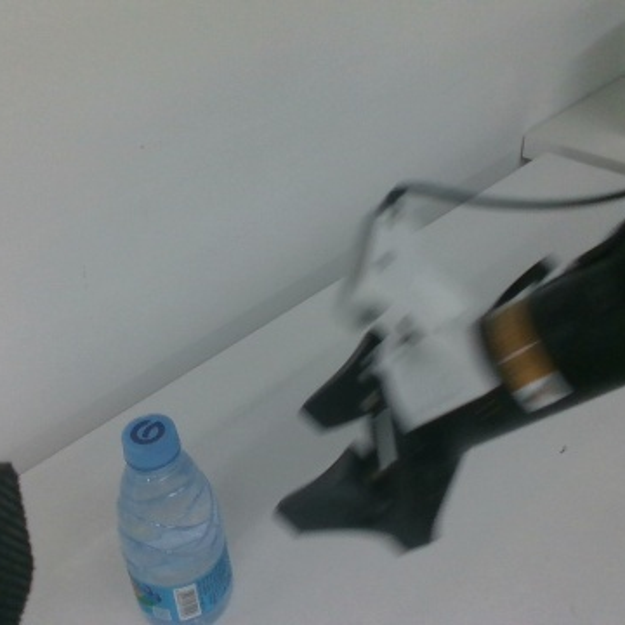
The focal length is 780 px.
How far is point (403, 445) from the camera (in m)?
0.37
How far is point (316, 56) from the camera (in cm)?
70.8
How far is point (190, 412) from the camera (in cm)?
67.5
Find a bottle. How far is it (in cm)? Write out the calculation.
Position in the image: (171, 523)
Edge pixels: (120, 531), (218, 511)
Apparent size = √((218 − 120)² + (531 − 511)²) = 100 px
True size ≈ 5.9 cm
Depth = focal length × true size ÷ apparent size = 780 × 5.9 ÷ 100 = 46.0 cm
